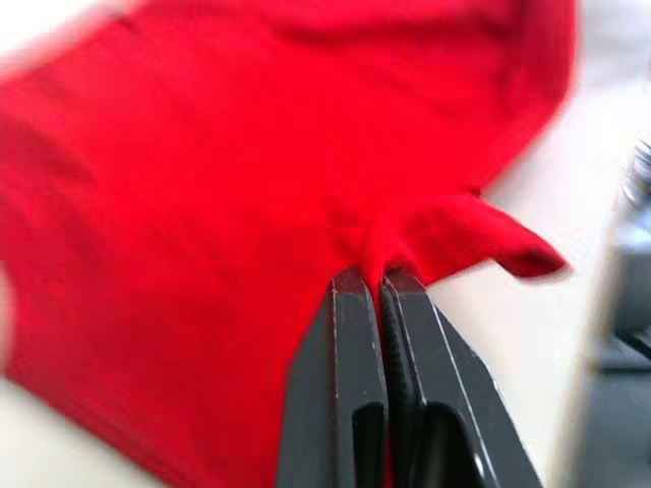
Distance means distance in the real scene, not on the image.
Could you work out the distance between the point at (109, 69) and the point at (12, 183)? Roughly 0.094 metres.
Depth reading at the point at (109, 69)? Roughly 0.243 metres.
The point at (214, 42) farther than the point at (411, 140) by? Roughly 0.038 metres.
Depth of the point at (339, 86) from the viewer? Roughly 0.233 metres.
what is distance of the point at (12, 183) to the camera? Roughly 0.195 metres.
